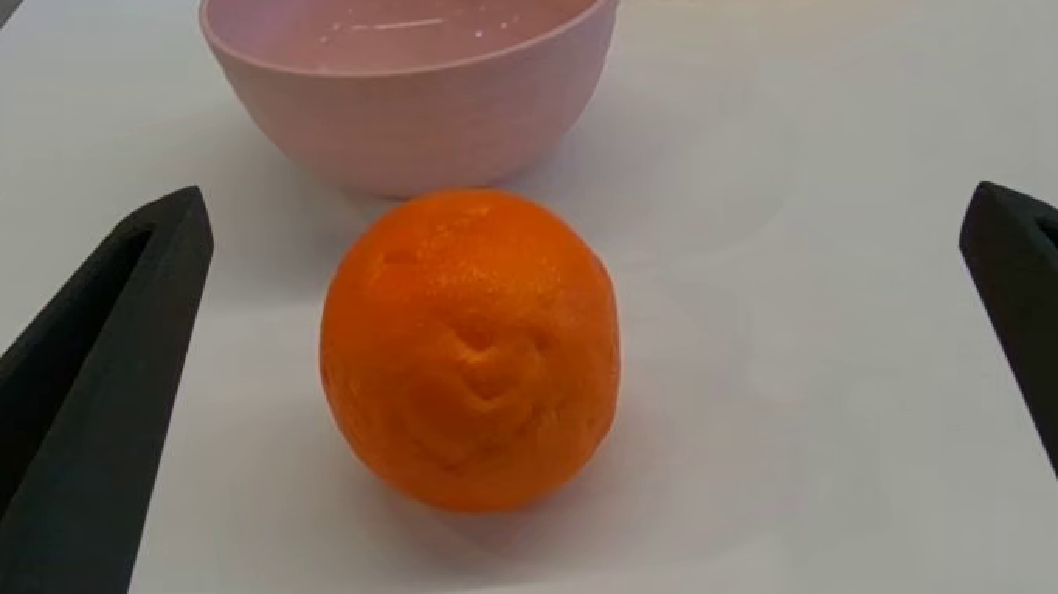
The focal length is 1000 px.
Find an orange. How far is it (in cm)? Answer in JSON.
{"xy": [472, 328], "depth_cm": 21.9}
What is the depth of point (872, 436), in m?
0.268
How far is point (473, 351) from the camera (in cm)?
21.8
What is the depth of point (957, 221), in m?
0.338
